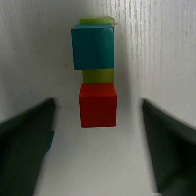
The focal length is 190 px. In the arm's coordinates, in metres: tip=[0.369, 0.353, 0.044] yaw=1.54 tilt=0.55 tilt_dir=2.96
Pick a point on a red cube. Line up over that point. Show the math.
Red cube: at (97, 106)
Where the gripper would land: (98, 102)
Error right in the picture ≈ -0.001 m
Error up in the picture ≈ 0.007 m (as if seen from straight overhead; perspective puts the point's pixel below the landing spot)
Picture right, in the arm's axes = (cos(yaw), sin(yaw)) = (cos(1.54), sin(1.54)) = (0.031, 1.000)
Picture up, in the arm's axes = (-sin(yaw), cos(yaw)) = (-1.000, 0.031)
Move = error right · picture right + error up · picture up = -0.001 · (0.031, 1.000) + 0.007 · (-1.000, 0.031) = (-0.007, -0.001) m
Goal = tip + move = (0.369, 0.353) + (-0.007, -0.001) = (0.362, 0.352) m
Distance to move = √((-0.007)² + (-0.001)²) = 0.007 m
Already lined up (within 0.02 m)? 0.007 < 0.02, so yes
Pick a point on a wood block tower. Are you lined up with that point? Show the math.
Wood block tower: at (96, 54)
Where the gripper would land: (98, 102)
Error right in the picture ≈ -0.001 m
Error up in the picture ≈ 0.042 m
Picture right, in the arm's axes = (cos(yaw), sin(yaw)) = (cos(1.54), sin(1.54)) = (0.031, 1.000)
Picture up, in the arm's axes = (-sin(yaw), cos(yaw)) = (-1.000, 0.031)
Move = error right · picture right + error up · picture up = -0.001 · (0.031, 1.000) + 0.042 · (-1.000, 0.031) = (-0.042, 0.000) m
Goal = tip + move = (0.369, 0.353) + (-0.042, 0.000) = (0.327, 0.353) m
Distance to move = √((-0.042)² + 0.000²) = 0.042 m
Lined up (within 0.02 m)? 0.042 ≥ 0.02, so no
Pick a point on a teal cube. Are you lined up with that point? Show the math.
Teal cube: at (92, 46)
Where the gripper would land: (98, 102)
Error right in the picture ≈ -0.003 m
Error up in the picture ≈ 0.048 m
Picture right, in the arm's axes = (cos(yaw), sin(yaw)) = (cos(1.54), sin(1.54)) = (0.031, 1.000)
Picture up, in the arm's axes = (-sin(yaw), cos(yaw)) = (-1.000, 0.031)
Move = error right · picture right + error up · picture up = -0.003 · (0.031, 1.000) + 0.048 · (-1.000, 0.031) = (-0.048, -0.002) m
Goal = tip + move = (0.369, 0.353) + (-0.048, -0.002) = (0.321, 0.351) m
Distance to move = √((-0.048)² + (-0.002)²) = 0.048 m
Lined up (within 0.02 m)? 0.048 ≥ 0.02, so no
